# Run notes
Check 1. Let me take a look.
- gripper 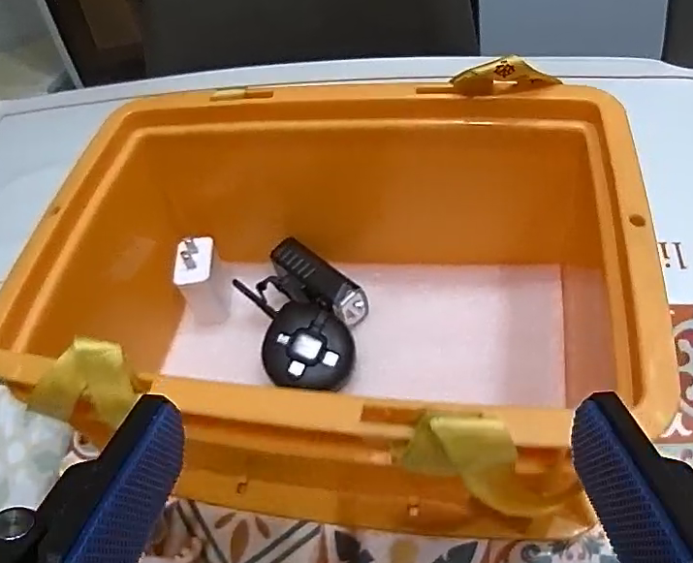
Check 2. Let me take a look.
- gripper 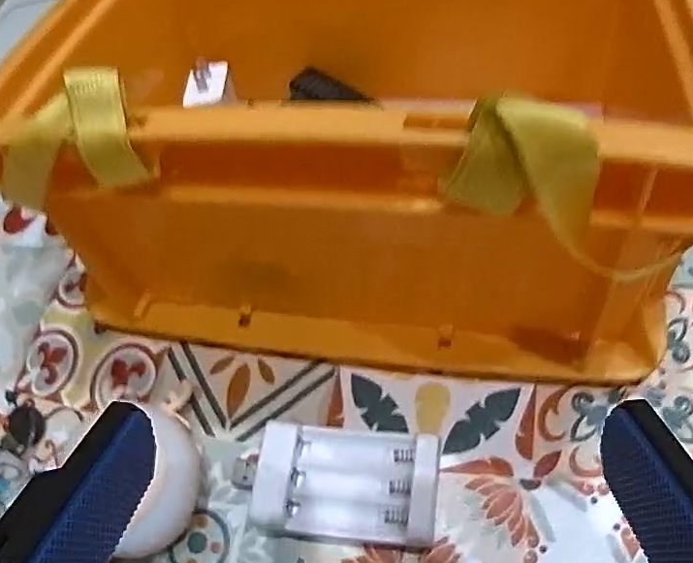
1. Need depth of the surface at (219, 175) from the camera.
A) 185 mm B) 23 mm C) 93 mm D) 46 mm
A
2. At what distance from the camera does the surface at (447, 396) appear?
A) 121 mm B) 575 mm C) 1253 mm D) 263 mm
D
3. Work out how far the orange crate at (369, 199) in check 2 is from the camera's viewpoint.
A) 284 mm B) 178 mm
B
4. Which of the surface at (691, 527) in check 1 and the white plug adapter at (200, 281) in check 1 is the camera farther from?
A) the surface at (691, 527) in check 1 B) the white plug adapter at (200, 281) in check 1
B
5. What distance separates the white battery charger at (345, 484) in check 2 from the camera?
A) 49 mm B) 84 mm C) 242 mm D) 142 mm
C
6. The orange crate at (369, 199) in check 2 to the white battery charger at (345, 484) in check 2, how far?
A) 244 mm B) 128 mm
B
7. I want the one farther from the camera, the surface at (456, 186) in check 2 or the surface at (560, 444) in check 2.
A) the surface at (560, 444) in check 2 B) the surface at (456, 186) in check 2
A
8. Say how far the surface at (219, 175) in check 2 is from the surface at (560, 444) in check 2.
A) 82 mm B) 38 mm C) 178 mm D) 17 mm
C
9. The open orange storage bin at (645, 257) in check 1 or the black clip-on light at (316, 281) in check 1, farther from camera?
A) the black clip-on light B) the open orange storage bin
A
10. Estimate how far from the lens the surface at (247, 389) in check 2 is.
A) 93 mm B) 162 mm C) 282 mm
C
